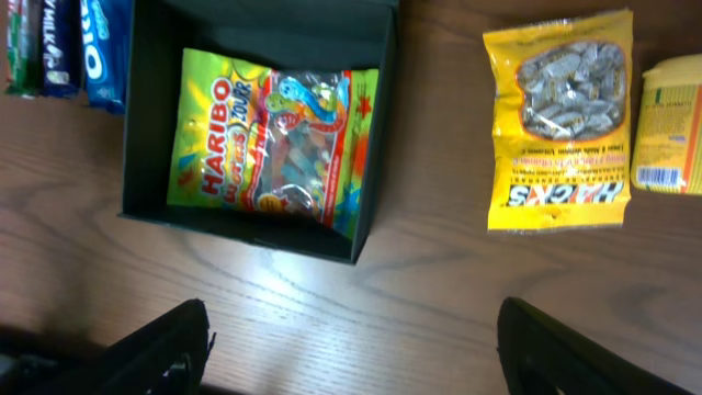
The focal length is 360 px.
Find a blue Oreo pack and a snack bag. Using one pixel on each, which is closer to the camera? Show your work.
Blue Oreo pack: at (99, 47), depth ≈ 31.4 cm
Snack bag: at (559, 59), depth ≈ 26.3 cm
Comparison: 26.3 < 31.4
Closer to the camera: snack bag
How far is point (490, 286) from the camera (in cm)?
32.5
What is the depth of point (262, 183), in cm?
32.0
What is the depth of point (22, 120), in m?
0.382
